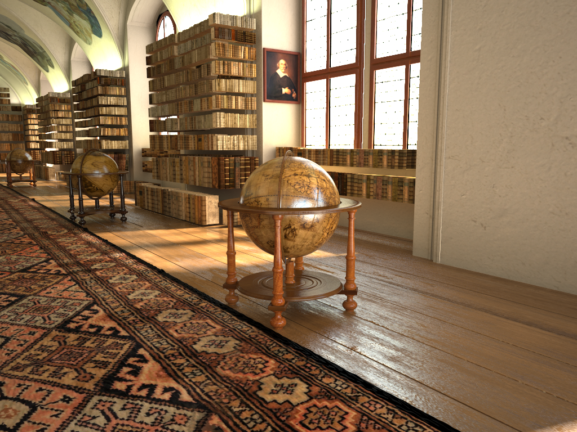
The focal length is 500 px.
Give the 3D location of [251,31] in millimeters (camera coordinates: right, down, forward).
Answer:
(-728, -3778, 9703)

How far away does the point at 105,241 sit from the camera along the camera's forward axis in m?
7.70

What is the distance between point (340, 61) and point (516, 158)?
4511 millimetres

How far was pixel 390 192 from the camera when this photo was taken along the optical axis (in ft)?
24.4

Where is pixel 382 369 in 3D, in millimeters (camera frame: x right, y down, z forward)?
(625, 960, 3328)

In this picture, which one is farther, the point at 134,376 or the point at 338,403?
the point at 134,376

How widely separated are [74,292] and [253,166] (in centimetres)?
513

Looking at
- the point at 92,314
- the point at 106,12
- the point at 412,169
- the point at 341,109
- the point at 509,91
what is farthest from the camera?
the point at 106,12

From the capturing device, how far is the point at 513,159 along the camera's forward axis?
544cm

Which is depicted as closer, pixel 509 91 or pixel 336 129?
pixel 509 91

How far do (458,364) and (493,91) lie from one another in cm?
343

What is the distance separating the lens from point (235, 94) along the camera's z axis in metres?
10.2

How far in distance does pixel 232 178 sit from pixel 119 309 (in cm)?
516

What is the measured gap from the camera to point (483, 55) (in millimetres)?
5610

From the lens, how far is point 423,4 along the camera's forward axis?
20.8 ft

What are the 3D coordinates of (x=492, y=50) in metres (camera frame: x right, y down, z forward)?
(2.25, -1.94, 5.52)

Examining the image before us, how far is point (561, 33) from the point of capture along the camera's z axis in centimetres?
491

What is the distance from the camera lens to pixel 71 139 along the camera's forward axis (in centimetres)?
2270

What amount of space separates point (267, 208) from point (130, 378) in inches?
62.9

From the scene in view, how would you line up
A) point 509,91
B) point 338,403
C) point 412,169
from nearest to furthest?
point 338,403 → point 509,91 → point 412,169

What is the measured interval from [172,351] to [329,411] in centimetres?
133

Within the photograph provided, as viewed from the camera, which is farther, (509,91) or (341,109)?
(341,109)

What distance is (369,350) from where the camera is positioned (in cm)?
364
